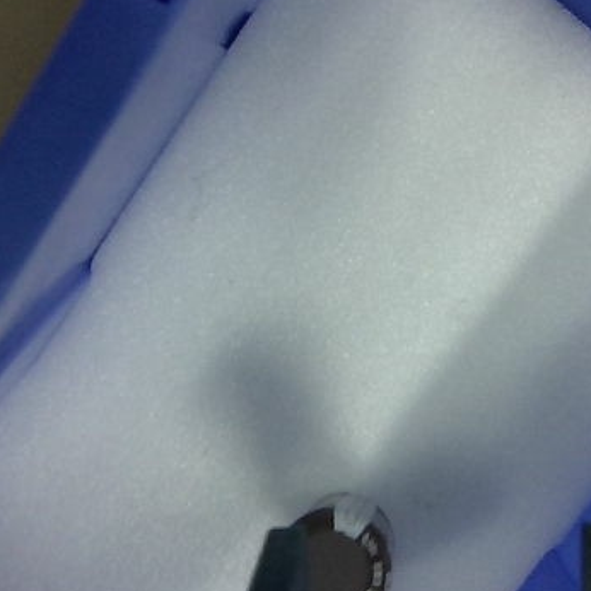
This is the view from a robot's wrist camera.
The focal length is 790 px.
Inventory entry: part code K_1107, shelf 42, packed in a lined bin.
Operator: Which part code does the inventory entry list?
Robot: K_1107
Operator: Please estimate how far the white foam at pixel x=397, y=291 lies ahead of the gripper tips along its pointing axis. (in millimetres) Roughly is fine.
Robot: ~87 millimeters
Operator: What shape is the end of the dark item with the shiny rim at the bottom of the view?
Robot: Round
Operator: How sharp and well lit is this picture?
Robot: It is a bit soft and grainy, with blurry shadows falling over the pale surface.
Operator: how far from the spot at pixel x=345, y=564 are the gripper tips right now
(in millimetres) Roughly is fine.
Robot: ~30 millimeters
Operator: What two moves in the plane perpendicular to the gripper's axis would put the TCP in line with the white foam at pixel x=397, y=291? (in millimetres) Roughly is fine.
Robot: left by 8 millimeters; up by 45 millimeters
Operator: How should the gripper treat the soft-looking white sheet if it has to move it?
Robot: Grip it lightly by an edge so that it doesn't get dented or torn.
